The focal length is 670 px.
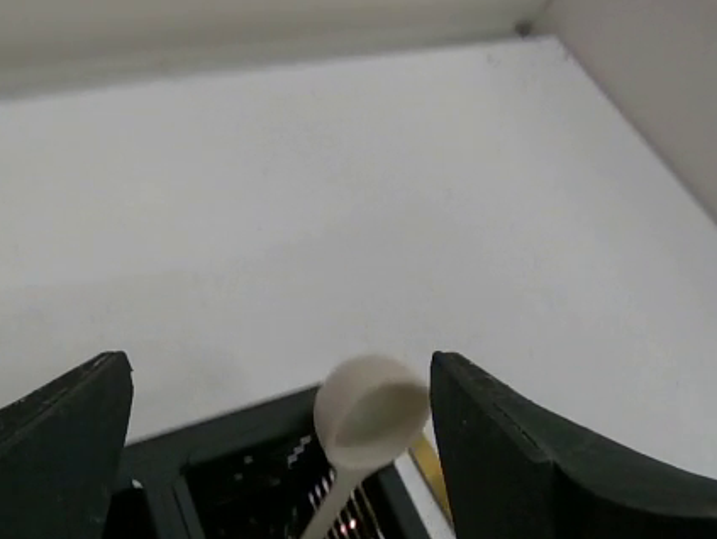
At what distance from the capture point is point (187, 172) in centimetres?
49.8

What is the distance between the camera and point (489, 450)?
0.337ft

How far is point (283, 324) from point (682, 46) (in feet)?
1.591

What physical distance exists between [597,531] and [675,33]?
0.706 metres

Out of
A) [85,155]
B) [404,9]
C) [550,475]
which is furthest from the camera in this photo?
[404,9]

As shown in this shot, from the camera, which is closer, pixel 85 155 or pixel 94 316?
pixel 94 316

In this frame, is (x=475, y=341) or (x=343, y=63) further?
(x=343, y=63)

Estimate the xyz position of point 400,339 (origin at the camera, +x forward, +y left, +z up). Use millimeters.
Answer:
(474, -29, -50)

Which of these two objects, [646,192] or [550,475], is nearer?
[550,475]

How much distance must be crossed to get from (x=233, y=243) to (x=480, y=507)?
38.8 cm

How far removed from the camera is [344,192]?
21.15 inches

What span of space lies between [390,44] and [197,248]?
13.58 inches

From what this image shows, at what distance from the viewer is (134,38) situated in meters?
0.539

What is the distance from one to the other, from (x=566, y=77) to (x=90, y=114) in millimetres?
494

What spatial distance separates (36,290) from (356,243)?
0.231 meters

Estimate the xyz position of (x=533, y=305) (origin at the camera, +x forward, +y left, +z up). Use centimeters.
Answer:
(53.3, -13.6, -2.9)

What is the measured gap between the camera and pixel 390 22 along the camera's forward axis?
68.0cm

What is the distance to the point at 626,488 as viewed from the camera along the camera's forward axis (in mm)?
73

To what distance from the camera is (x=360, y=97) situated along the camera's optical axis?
60.9 centimetres

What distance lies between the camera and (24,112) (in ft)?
1.579

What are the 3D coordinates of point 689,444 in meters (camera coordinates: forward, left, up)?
(0.503, -0.243, -0.130)

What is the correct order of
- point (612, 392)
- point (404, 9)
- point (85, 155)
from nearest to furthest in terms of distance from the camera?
point (85, 155) → point (612, 392) → point (404, 9)

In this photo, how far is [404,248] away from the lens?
0.524 meters
